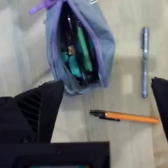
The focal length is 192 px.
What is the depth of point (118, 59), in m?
0.38
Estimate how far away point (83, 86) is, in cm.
35.7
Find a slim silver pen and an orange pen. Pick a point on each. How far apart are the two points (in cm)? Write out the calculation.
Slim silver pen: pixel (145, 61), depth: about 38.3 cm
Orange pen: pixel (126, 117), depth: about 39.1 cm
Offset across the image: about 12.0 cm
Depth offset = 39.1 - 38.3 = 0.8 cm
Straight-line distance = sqrt(offset across the image^2 + depth offset^2) = sqrt(12.0^2 + 0.8^2) = 12.0 cm
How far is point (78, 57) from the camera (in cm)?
34.8
